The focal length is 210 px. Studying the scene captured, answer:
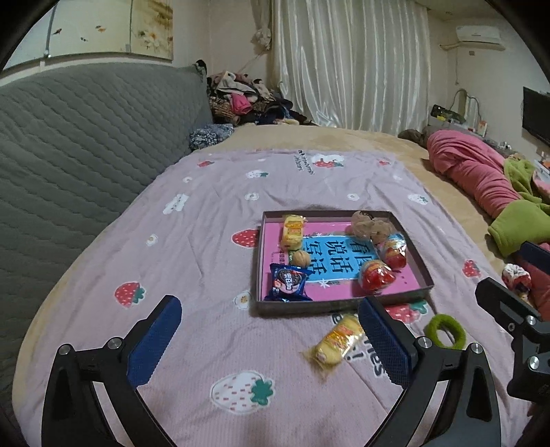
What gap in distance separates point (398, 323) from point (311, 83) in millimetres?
2598

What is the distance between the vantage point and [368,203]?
515 millimetres

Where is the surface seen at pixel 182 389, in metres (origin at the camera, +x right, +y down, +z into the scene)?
(-0.112, 0.193, 0.198)

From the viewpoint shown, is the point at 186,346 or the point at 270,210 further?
the point at 270,210

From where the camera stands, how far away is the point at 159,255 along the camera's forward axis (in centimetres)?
39.0

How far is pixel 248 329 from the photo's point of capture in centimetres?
28.2

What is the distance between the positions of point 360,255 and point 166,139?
0.975 meters

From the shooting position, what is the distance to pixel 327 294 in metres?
0.326

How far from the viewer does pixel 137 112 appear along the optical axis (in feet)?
2.101

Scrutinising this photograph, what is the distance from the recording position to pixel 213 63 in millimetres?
1870

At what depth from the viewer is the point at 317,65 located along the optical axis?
1.793m

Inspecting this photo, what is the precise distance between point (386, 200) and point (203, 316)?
0.527 metres

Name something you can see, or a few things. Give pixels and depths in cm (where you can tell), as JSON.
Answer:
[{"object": "walnut", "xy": [301, 258], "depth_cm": 35.6}, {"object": "yellow snack pack", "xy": [292, 230], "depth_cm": 41.4}, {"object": "blue cookie pack", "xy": [287, 282], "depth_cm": 31.8}, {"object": "grey quilted headboard", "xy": [86, 138]}, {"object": "brown scrunchie", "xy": [368, 224], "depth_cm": 38.8}, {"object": "green hair ring", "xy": [445, 332]}]

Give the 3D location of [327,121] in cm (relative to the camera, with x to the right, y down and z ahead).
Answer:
(63.5, -130.3, 211.7)

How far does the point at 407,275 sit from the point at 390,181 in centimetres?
41.6

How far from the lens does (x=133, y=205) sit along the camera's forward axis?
0.546 metres

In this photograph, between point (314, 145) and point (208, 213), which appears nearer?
point (208, 213)
